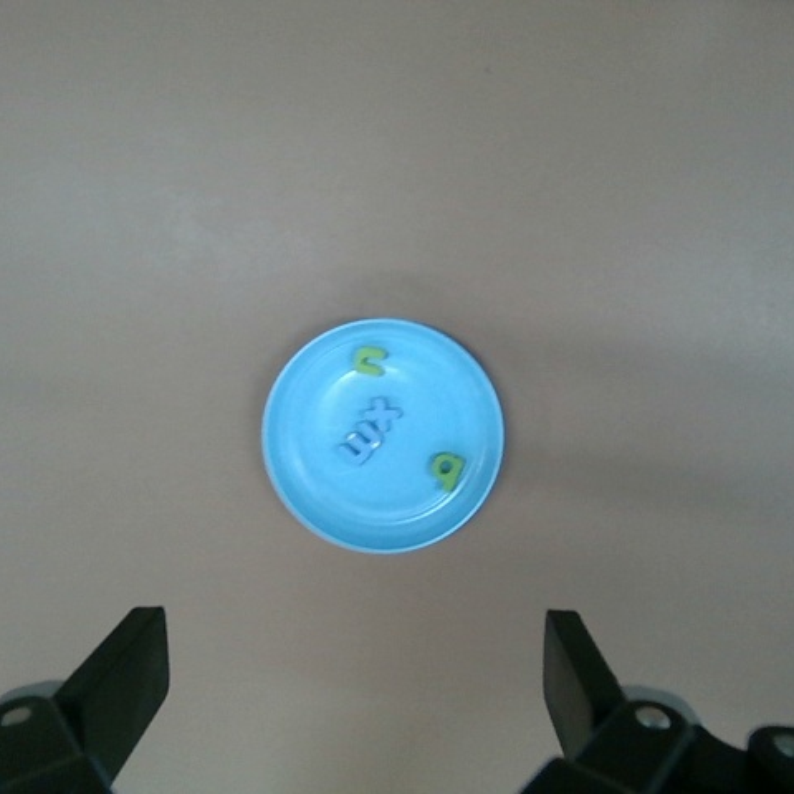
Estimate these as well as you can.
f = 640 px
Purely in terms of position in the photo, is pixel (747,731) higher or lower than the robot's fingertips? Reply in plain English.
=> Pixel (747,731) is lower in the photo.
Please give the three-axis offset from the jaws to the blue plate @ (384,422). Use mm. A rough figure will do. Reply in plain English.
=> Shift 0 mm right, 13 mm up and 384 mm forward.
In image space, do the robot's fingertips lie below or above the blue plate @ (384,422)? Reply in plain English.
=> In the picture, the robot's fingertips are below the blue plate @ (384,422).
